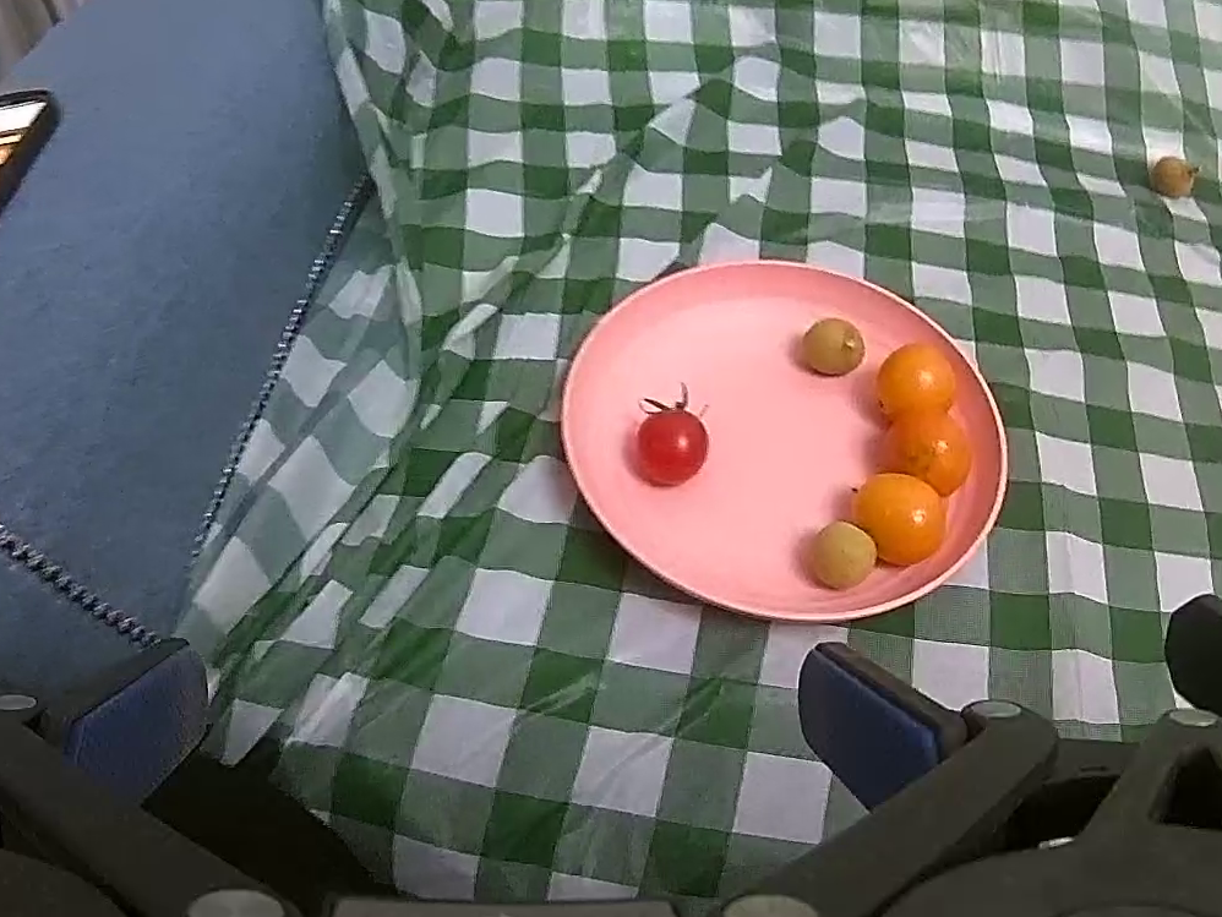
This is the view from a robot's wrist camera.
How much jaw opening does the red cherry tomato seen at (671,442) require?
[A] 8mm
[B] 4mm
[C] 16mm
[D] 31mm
D
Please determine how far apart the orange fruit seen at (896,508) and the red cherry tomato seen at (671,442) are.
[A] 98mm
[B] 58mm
A
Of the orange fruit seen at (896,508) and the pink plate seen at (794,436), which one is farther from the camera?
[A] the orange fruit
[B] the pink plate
B
